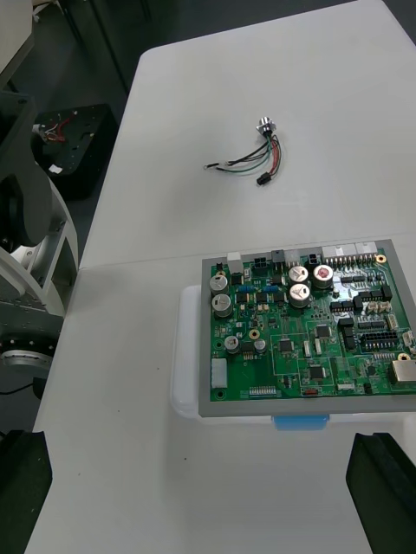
* **Euclidean distance the harness located at x=268, y=137 to the board located at x=303, y=333:** 51.9 cm
* **the board located at x=303, y=333 depth value:** 30.4 cm
* **the surface at x=321, y=319 distance from lens:** 30.7 cm
* **direct distance the surface at x=184, y=280–the surface at x=272, y=234:** 16.2 cm
* **camera distance the surface at x=272, y=234 minus the surface at x=315, y=259:** 22.4 cm
